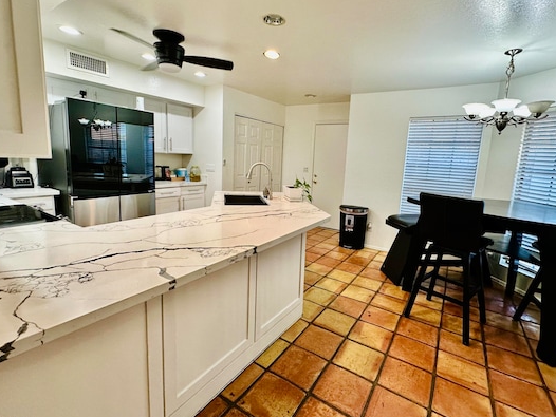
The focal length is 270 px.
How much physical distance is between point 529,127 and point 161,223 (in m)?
3.71

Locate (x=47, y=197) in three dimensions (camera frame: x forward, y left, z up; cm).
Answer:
(276, 229, 12)

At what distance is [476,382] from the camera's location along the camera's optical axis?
1.61 metres

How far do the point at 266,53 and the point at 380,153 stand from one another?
7.04ft

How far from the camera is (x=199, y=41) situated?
7.84 feet

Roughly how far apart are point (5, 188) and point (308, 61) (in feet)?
11.2

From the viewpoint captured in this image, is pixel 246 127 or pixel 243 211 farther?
pixel 246 127

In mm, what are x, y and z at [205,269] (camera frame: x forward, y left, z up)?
(1052, 275, -232)

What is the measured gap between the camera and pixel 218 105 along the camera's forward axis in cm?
399

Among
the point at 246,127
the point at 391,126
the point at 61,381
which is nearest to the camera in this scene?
the point at 61,381

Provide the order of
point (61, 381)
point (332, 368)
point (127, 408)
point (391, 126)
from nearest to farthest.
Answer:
point (61, 381) → point (127, 408) → point (332, 368) → point (391, 126)

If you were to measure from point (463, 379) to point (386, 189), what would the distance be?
2.61 m

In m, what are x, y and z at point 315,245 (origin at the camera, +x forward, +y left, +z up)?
(4.05, -0.59, -0.55)

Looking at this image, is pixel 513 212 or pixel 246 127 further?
pixel 246 127

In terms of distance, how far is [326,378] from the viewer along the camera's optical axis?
64.6 inches

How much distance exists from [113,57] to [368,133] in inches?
133

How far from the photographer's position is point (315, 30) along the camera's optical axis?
2.04 metres

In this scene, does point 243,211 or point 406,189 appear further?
point 406,189

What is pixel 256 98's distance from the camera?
4467mm

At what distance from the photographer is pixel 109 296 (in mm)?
826

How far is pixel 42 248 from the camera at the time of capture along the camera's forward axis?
47.9 inches

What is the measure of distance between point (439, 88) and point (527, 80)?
34.3 inches

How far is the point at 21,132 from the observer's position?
0.80m
